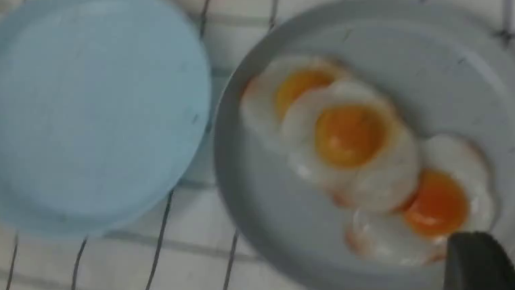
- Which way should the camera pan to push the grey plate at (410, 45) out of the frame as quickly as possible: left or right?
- left
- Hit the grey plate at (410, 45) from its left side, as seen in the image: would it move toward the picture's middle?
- no
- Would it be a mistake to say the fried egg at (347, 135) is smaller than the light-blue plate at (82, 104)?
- no
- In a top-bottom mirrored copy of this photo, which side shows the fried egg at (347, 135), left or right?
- right
